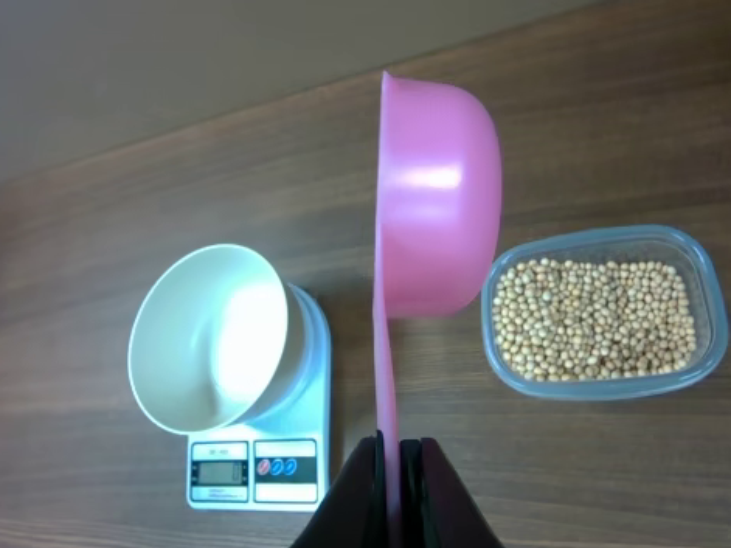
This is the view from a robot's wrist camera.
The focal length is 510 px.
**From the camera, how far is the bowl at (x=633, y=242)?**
I'd say 14.5 inches.

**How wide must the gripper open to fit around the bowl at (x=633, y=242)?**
I'd estimate 6.3 inches.

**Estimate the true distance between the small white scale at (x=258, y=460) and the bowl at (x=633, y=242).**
It comes to 14.7 inches.

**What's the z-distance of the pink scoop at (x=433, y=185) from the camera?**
Estimated at 4.1 inches.

